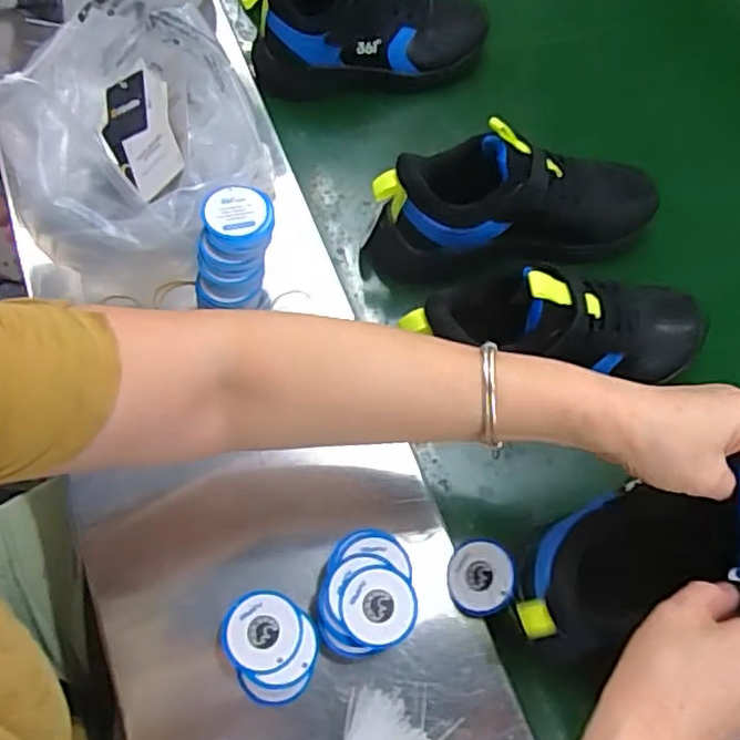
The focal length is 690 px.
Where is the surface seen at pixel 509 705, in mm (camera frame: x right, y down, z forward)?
(90, 217, 444)

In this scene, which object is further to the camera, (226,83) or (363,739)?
(226,83)

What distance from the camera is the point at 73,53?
0.554 meters

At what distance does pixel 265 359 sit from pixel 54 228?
0.259 metres

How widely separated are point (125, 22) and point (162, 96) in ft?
0.230

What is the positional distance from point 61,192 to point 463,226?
0.986 feet

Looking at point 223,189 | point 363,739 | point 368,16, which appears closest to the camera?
point 363,739

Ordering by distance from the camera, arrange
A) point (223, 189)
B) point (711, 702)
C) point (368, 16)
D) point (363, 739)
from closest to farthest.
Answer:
point (711, 702), point (363, 739), point (223, 189), point (368, 16)

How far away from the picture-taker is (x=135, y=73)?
1.812 ft

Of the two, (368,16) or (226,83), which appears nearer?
(226,83)

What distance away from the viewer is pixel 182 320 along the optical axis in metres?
0.352

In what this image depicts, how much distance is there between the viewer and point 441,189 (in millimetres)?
529

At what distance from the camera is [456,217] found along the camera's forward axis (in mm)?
538

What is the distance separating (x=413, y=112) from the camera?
0.678 m

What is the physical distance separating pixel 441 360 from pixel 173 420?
0.144m

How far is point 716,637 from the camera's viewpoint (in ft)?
1.109

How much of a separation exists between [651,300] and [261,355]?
35.6cm

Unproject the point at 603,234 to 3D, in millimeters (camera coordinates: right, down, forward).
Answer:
(203, -118, 597)

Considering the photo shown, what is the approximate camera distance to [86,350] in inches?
11.75

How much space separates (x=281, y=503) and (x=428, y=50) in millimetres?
452

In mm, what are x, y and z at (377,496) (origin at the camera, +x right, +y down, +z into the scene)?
(6, 110, 594)

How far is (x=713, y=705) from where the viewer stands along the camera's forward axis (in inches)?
12.91
